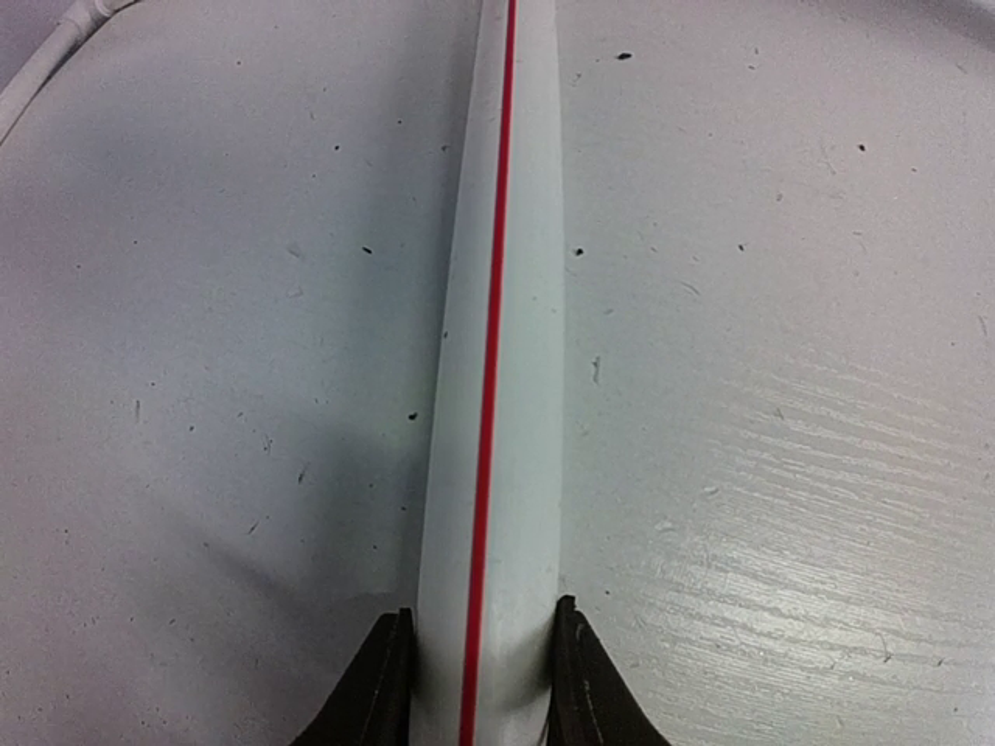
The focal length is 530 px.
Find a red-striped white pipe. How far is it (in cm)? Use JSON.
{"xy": [488, 582], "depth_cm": 9.4}
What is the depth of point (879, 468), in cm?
9.6
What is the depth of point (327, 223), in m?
0.148
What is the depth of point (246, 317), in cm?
13.9
